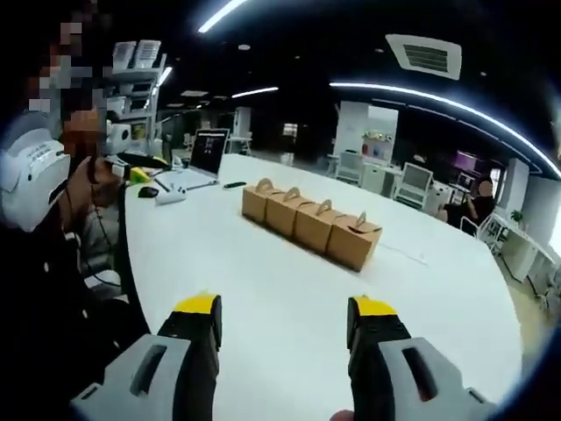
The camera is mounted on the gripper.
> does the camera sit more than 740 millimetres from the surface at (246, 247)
No.
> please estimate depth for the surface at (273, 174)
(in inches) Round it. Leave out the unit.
43
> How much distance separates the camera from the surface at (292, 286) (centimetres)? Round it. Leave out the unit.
33
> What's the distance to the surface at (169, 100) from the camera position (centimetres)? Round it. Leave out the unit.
434
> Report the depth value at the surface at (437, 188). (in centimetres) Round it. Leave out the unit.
219
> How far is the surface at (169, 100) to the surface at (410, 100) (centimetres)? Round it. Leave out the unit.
707
